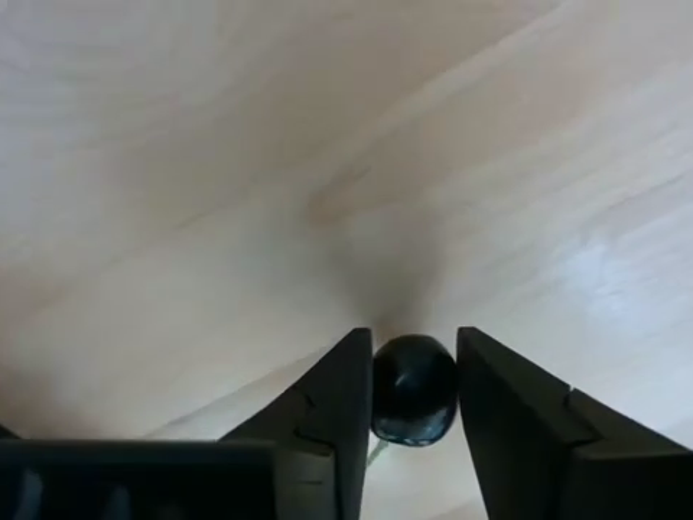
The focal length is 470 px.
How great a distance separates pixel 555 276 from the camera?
0.404 feet

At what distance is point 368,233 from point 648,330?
0.095 metres

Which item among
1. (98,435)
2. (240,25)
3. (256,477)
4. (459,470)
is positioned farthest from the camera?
(459,470)

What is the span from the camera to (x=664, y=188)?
0.112 meters

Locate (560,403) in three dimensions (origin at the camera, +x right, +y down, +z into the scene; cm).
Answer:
(3.1, 2.1, 6.6)

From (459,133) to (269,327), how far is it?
0.067m

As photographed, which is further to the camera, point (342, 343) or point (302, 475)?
point (342, 343)

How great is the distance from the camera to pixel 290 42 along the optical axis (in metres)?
0.086

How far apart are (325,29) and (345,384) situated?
0.063 metres

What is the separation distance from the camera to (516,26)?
0.291 feet

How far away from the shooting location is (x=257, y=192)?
0.334 feet

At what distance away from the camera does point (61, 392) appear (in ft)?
0.418

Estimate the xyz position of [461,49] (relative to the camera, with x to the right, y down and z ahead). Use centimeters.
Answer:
(2.2, -4.1, 9.0)

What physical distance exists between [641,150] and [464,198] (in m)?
0.043

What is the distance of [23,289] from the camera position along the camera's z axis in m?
0.109

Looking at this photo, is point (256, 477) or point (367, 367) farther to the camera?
point (367, 367)

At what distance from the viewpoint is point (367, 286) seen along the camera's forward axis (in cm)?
11.8
